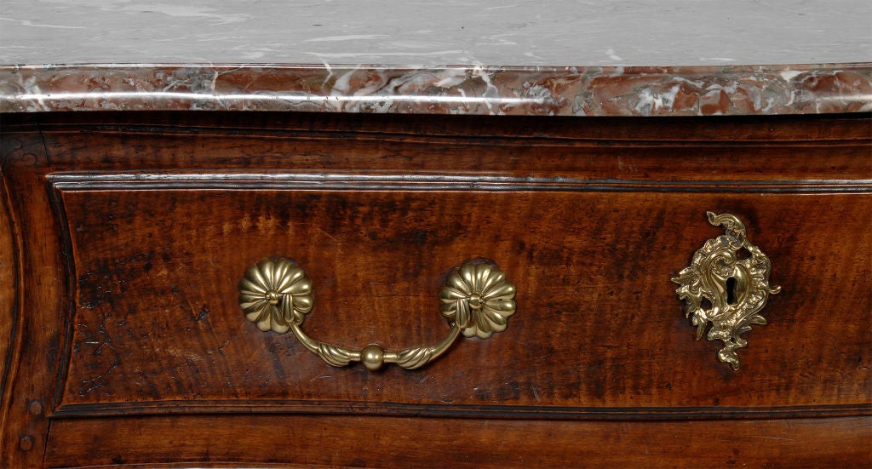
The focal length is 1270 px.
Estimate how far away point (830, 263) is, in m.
0.804
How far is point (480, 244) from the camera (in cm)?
79.9
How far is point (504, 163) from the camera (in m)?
0.776
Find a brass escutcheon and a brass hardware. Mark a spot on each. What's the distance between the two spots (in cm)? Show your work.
Brass escutcheon: at (726, 287), depth ≈ 81.2 cm
Brass hardware: at (459, 300), depth ≈ 80.3 cm
Offset in the image plane ≈ 17.2 cm
Depth offset = 81.2 − 80.3 = 0.9 cm
Straight-line distance = √(offset in the image plane² + depth offset²) = √(17.2² + 0.9²) = 17.2 cm
